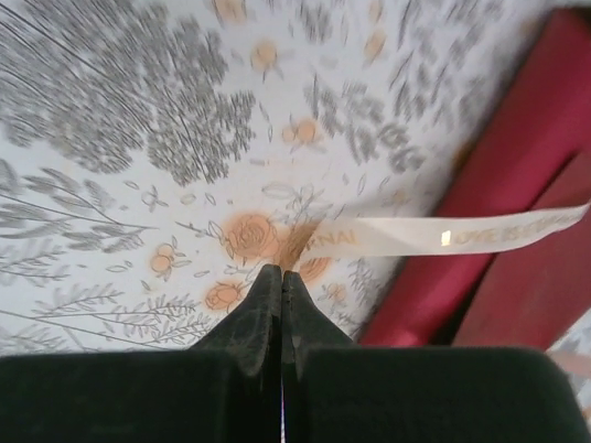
Query: Which is further off, point (x=246, y=97) or point (x=572, y=201)?
Result: Point (x=572, y=201) is further.
Query: How far off is point (x=70, y=342) from whoever took this picture (mm)? A rough figure will do.
Result: Maybe 216 mm.
Query: Pick the farther one: point (x=21, y=228) or point (x=377, y=238).
Result: Point (x=377, y=238).
Query: Please compare point (x=18, y=123) and point (x=541, y=216) and say which is nearer to the camera.
Result: point (x=18, y=123)
Query: What is the direct line distance between point (x=21, y=228) and point (x=377, y=238) (mm)? A rough figure will do.
Result: Just about 193 mm.
Query: Between point (x=541, y=216) and point (x=572, y=201), what's the distance (mm)? A rough figure will do.
Result: My estimate is 30 mm.
Query: How much is the distance from point (x=18, y=123) to point (x=246, y=97) (mm)? A rough figure will do.
Result: roughly 104 mm
